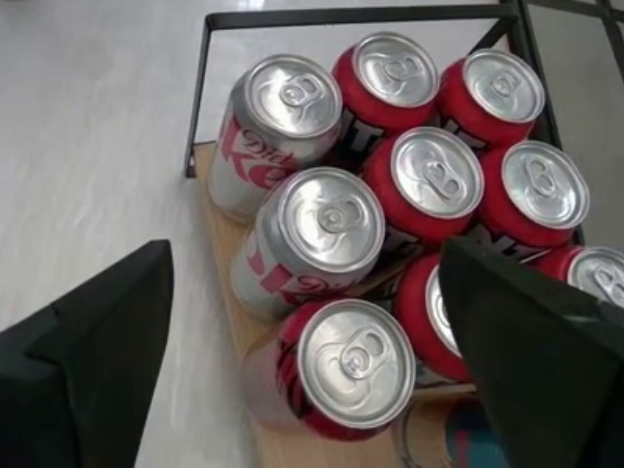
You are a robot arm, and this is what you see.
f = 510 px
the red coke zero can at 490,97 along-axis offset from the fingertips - 21 centimetres
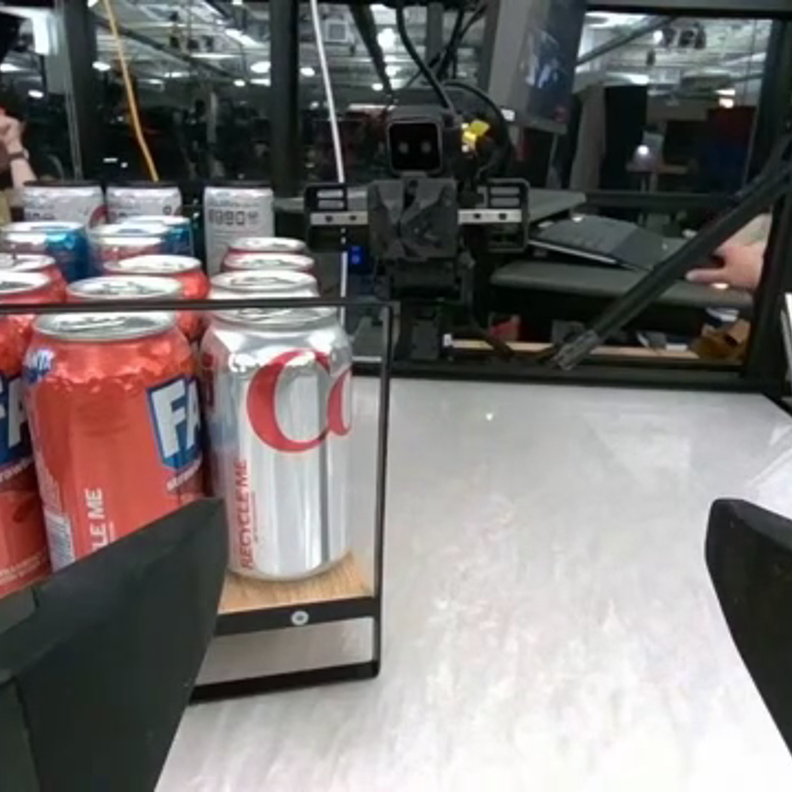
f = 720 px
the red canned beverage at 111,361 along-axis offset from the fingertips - 15 centimetres
